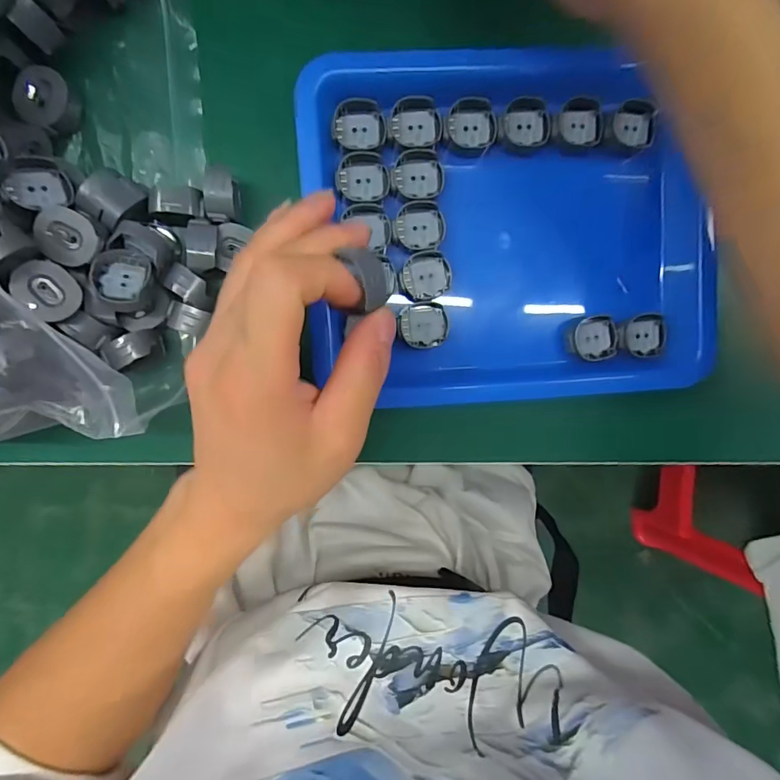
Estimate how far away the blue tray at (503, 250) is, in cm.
25.7
